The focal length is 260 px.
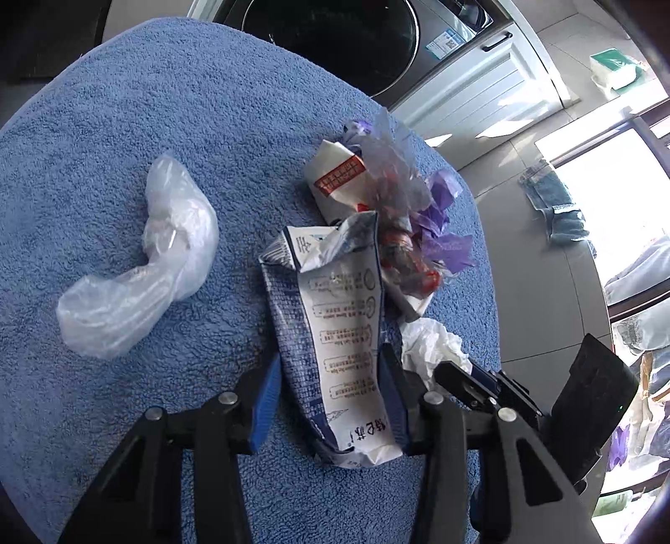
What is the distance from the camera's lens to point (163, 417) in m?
0.063

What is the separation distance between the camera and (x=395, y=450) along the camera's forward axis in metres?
0.113

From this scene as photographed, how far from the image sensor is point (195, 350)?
10.2cm

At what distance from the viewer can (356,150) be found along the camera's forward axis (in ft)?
0.597

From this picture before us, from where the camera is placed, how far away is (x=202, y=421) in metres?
0.064

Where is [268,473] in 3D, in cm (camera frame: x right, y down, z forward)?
(-3.2, 9.7, 10.0)

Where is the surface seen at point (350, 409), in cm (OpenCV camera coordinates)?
(0.9, 6.2, 11.5)

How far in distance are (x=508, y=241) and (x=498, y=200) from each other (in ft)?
0.540

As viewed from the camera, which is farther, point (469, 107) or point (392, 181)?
point (469, 107)

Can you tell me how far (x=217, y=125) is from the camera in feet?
0.475

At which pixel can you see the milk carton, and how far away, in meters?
(335,331), 0.122 meters

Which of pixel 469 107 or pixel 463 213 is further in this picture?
pixel 469 107

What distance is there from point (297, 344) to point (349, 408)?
41mm

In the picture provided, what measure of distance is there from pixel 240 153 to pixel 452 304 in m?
0.233

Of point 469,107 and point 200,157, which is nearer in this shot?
point 200,157

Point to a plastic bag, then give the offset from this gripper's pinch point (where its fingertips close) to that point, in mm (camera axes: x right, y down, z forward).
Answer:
(158, 283), offset (-52, -34, -65)

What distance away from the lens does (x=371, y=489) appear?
0.417 ft

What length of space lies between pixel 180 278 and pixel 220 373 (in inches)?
2.05

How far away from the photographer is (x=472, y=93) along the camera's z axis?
0.582m
